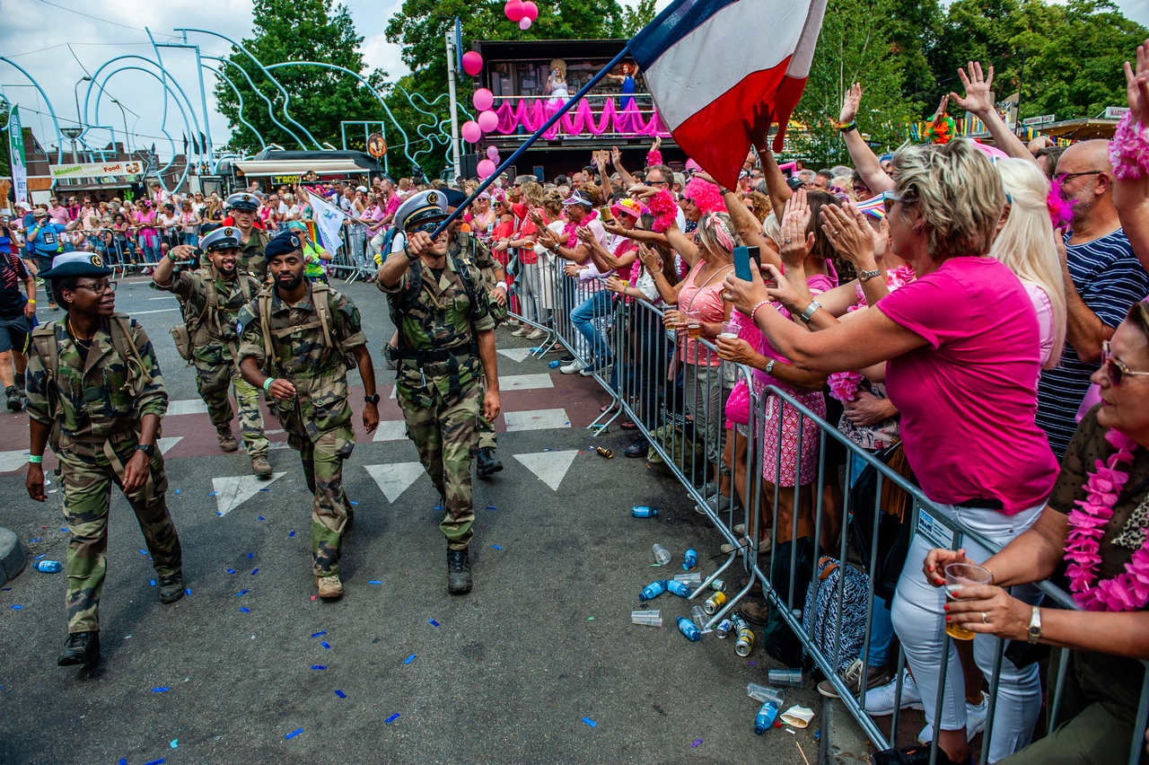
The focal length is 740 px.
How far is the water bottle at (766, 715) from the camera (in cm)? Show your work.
Edge pixels: (770, 701), (761, 734)
Actual size ≈ 14.6 cm
Apparent size = √((770 - 761)² + (734 - 701)²) = 34 px
Distance from the camera = focal length × actual size / apparent size = 740 × 14.6 / 34 = 317.8 cm
